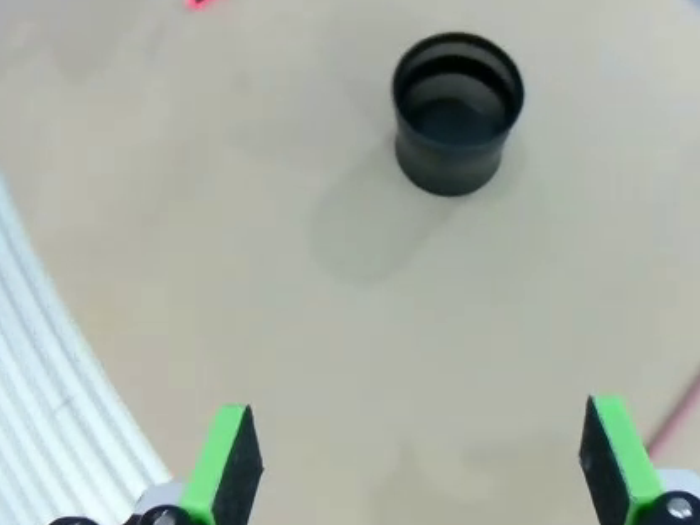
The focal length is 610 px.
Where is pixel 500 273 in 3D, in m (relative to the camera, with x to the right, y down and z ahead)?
(0.109, 0.008, 0.436)

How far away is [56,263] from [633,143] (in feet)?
1.575

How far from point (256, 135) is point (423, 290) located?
17.8cm

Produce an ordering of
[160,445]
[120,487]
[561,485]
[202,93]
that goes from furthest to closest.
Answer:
[120,487] → [202,93] → [160,445] → [561,485]

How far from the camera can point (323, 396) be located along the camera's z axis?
432mm

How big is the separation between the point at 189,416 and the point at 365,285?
6.49 inches

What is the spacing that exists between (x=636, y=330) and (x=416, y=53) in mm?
256

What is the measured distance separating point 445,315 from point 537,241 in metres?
0.088

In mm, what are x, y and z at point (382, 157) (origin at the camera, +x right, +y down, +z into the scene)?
(24, -80, 462)

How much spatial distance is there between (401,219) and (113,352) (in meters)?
0.246

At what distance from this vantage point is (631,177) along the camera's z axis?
43.9 cm

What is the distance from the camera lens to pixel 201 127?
481 millimetres

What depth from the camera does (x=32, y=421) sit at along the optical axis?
588mm

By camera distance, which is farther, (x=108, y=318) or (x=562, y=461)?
(x=108, y=318)

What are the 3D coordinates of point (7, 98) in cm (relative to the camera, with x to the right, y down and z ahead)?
(-33.0, -15.1, 50.8)

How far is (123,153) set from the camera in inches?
19.04

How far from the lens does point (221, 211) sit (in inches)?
18.33

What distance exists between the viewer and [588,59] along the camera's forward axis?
46.1 centimetres

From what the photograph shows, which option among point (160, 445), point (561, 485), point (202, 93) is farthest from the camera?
point (202, 93)

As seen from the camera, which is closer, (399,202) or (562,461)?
(562,461)

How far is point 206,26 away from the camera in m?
0.499

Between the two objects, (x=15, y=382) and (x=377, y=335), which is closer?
(x=377, y=335)

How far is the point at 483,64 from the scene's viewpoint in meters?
0.384
